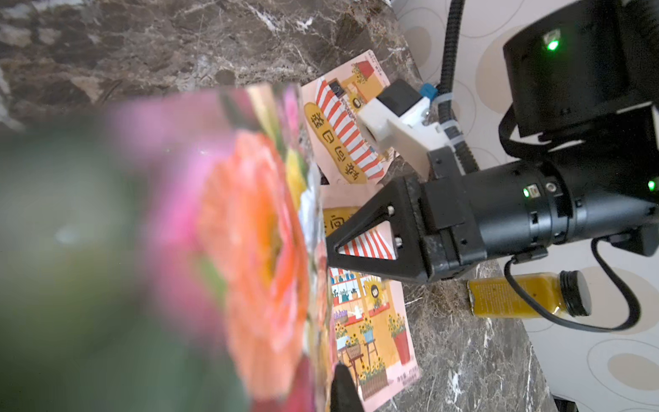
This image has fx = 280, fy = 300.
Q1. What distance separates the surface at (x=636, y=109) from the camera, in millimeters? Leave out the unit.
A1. 163

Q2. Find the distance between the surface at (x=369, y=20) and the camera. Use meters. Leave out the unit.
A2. 0.371

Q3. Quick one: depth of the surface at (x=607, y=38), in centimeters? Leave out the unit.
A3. 15.7

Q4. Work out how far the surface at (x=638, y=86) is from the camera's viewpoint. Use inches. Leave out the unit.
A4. 6.1

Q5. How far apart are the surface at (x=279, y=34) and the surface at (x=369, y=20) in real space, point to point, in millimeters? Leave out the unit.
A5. 162

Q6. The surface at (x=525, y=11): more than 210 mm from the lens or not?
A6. Yes.

